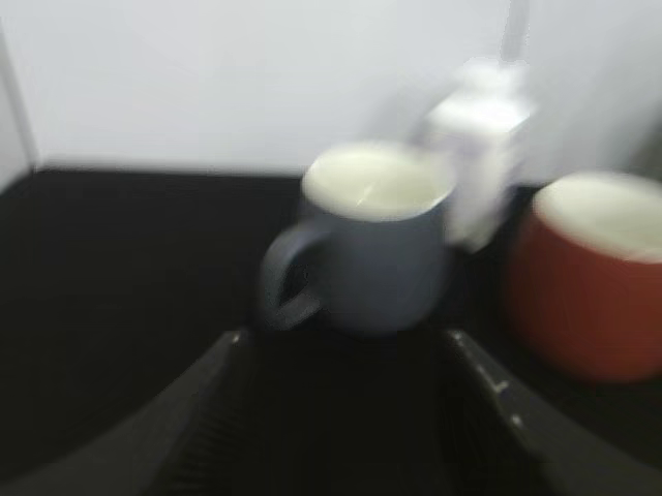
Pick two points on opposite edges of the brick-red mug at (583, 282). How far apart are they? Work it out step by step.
Actual size ≈ 11.1 cm
Edge pixels: (583, 173), (583, 379)
Apparent size = 379 − 173 = 206 px
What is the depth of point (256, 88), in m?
0.430
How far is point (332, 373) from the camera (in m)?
0.256
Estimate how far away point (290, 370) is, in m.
0.257
